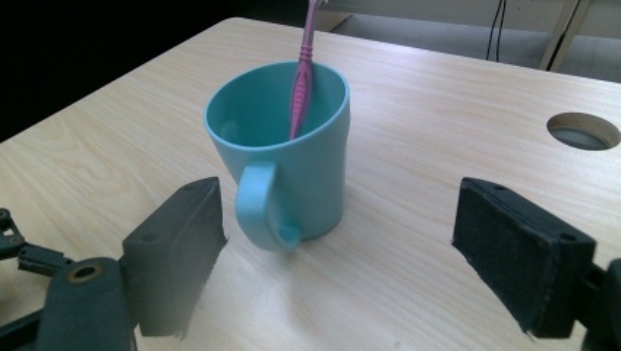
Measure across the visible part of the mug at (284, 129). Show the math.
Physical size ≈ 12.4 cm
Opposite edges: (263, 65), (320, 234)
Size in the image = √((320 − 263)² + (234 − 65)²) = 178 px
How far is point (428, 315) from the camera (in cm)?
18.7
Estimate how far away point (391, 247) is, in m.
0.220
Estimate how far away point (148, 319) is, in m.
0.069
